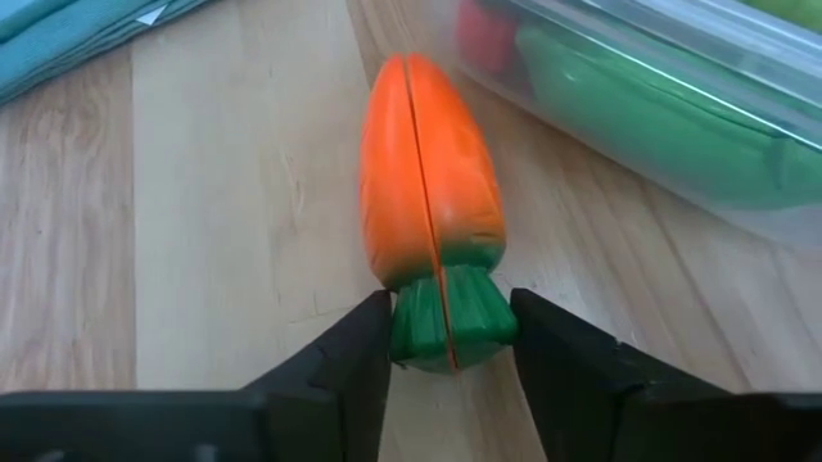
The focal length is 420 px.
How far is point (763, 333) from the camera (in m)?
0.12
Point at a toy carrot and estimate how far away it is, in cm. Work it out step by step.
Location: (429, 193)
Opposite edges: (410, 56), (453, 370)
Apparent size = √((453 - 410)² + (370 - 56)²) = 317 px
Real size ≈ 8.0 cm
Distance = focal length × real size / apparent size = 420 × 8.0 / 317 = 10.6 cm
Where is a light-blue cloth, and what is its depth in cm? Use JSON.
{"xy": [93, 25], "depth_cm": 15.5}
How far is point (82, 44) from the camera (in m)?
0.16
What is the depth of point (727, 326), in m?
0.12
